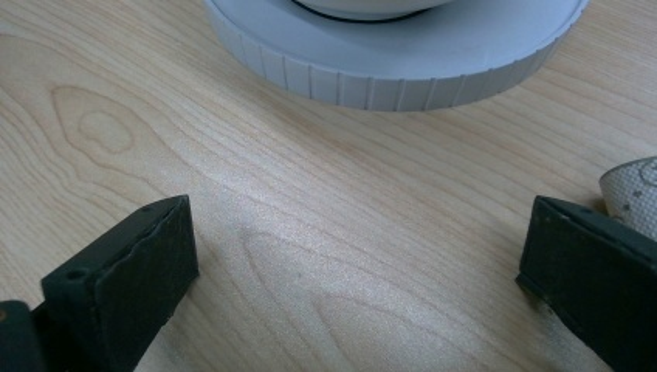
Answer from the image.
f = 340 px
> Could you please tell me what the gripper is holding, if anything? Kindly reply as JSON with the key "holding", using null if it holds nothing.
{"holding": null}
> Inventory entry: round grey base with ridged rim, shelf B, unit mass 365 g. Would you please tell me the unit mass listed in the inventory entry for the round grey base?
The listed unit mass is 365 g.
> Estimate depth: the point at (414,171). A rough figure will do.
About 11cm
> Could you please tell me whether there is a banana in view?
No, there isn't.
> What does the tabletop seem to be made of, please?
The tabletop seems to be made of wood or a wood-look laminate.
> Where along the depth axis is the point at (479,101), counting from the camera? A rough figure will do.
About 12cm
